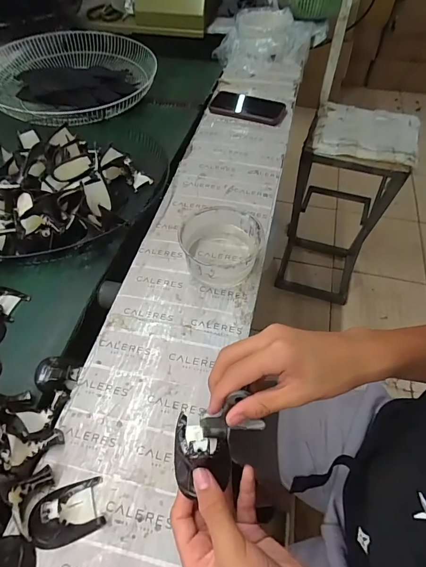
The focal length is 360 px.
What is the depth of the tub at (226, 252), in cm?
53.1
